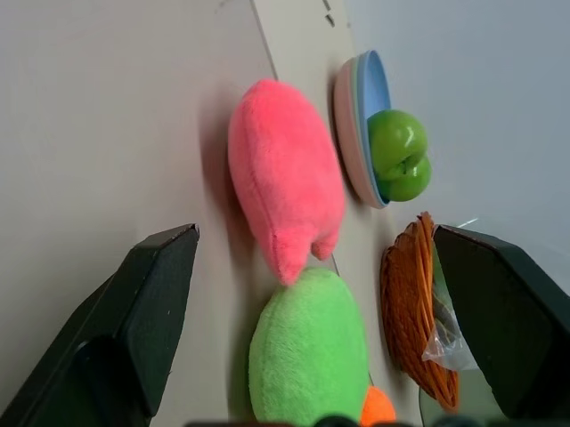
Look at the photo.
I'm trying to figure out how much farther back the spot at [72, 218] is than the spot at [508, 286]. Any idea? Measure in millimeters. 27 millimetres.
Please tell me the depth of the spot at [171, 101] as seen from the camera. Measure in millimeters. 141 millimetres.
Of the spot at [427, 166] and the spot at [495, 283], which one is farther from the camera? The spot at [427, 166].
